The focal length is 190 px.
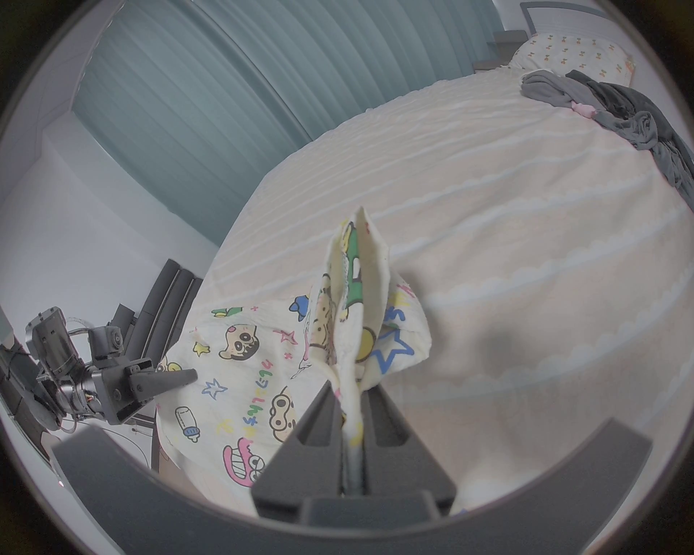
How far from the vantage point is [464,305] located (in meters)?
0.141

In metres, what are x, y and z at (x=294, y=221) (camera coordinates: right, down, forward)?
(-0.118, -0.128, 0.405)

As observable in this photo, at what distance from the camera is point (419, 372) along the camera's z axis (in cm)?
12.9

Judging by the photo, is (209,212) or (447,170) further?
(209,212)

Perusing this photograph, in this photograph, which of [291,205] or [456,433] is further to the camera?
[291,205]

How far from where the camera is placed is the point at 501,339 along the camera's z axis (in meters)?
0.111

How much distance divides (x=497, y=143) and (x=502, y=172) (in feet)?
0.295

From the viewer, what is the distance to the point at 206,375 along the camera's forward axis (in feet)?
0.433

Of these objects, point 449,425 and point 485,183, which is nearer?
point 449,425

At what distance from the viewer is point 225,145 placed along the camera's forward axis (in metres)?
1.144

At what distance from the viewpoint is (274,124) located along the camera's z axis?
105.7cm

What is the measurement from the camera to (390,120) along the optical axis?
0.498m

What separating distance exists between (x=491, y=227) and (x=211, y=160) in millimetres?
1941

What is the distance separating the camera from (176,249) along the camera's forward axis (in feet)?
5.077

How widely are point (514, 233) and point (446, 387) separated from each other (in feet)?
0.508

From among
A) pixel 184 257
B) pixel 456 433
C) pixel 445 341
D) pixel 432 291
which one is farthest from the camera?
pixel 184 257

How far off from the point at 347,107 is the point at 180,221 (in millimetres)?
2016

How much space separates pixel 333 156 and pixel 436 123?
32.8 cm

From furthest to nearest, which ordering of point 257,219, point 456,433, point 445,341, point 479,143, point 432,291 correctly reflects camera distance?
point 257,219, point 479,143, point 432,291, point 445,341, point 456,433

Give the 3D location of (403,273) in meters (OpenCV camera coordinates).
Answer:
(0.059, -0.005, 0.190)

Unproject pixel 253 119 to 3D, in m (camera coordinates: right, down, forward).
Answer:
(-0.678, -1.148, 1.011)

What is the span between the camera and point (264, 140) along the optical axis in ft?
3.795
